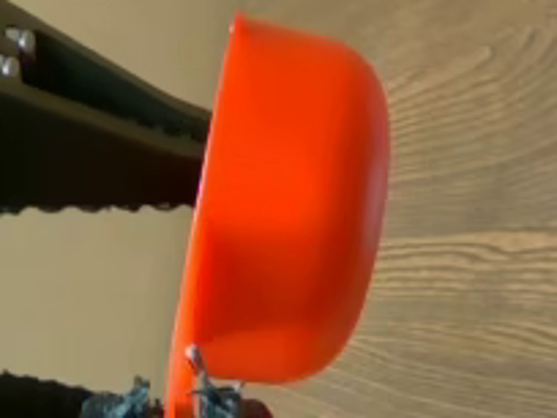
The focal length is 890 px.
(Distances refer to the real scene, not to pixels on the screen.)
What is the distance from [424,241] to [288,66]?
0.449 metres

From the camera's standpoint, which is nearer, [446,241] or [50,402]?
[50,402]

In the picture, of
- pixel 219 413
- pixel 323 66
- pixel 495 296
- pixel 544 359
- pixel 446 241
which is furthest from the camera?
pixel 446 241

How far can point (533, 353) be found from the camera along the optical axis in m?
0.466

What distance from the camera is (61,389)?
0.201 m

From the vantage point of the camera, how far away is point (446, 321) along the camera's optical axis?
0.535 m

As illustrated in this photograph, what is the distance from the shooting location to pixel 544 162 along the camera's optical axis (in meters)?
0.492

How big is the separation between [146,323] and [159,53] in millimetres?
283

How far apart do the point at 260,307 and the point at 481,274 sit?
1.321 ft

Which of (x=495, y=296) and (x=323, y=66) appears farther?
(x=495, y=296)

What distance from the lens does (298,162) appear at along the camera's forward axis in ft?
0.423

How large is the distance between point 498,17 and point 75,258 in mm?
510

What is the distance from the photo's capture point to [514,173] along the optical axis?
0.510 meters

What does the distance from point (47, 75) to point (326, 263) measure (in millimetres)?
64

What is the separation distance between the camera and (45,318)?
87.8 cm

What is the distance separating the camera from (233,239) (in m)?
0.125

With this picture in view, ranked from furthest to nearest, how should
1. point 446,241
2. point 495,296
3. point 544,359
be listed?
1. point 446,241
2. point 495,296
3. point 544,359

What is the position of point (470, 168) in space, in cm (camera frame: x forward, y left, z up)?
(54.8, -11.5, 2.6)

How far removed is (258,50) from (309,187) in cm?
2.4

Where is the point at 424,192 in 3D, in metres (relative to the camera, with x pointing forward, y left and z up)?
(0.586, -0.093, 0.012)

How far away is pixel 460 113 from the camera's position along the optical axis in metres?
0.570

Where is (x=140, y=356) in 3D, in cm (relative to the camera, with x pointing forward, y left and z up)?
(92.7, 14.4, -15.1)
